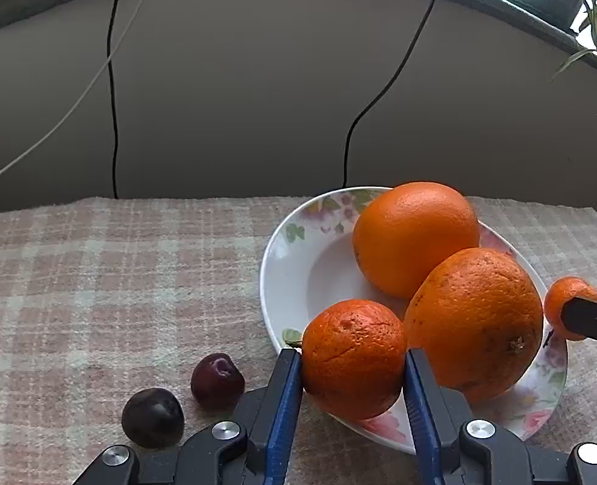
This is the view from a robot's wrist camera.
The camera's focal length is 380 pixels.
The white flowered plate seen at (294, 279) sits 19 centimeters from the camera.
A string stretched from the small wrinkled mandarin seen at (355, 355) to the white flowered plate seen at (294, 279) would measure 9 centimeters.
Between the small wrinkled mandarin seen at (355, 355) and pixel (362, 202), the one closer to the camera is the small wrinkled mandarin seen at (355, 355).
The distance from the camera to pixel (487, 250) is 15 centimeters.
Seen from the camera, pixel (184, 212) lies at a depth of 25 centimeters.
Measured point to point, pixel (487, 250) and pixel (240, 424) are 13 centimeters apart.
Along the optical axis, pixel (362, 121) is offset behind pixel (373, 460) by 24 centimeters.
